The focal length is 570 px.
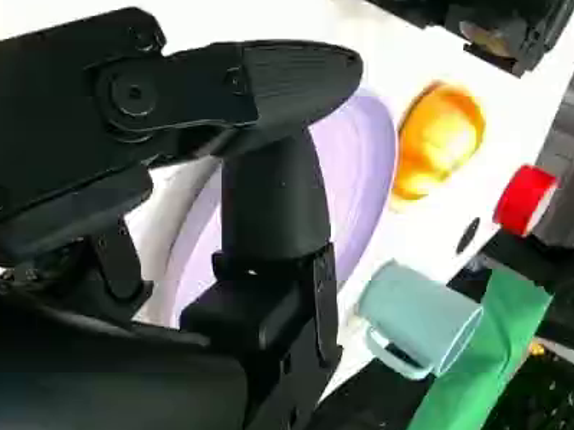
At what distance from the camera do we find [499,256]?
59.96 inches

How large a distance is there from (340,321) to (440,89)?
0.753 ft

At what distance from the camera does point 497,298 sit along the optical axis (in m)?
1.158

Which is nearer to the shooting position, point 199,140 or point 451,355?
point 199,140

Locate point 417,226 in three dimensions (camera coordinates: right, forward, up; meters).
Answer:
(0.132, 0.579, -0.012)

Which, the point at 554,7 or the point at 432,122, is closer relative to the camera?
the point at 554,7

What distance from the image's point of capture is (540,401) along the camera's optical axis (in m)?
3.998

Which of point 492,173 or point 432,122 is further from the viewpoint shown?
point 492,173

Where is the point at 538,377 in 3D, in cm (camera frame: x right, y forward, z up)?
(178.3, 403.5, -115.9)

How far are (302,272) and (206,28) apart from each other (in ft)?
0.500

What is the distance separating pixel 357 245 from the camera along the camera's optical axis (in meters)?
0.413

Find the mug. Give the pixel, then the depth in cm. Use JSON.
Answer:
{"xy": [413, 322], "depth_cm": 52.4}

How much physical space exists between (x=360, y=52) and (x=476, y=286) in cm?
93.2

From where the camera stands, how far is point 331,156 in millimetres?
358

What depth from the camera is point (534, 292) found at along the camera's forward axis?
1.193 meters

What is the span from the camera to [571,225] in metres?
1.985

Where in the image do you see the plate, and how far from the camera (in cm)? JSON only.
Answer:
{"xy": [369, 170], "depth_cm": 38.9}

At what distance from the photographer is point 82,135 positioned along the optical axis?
74 millimetres
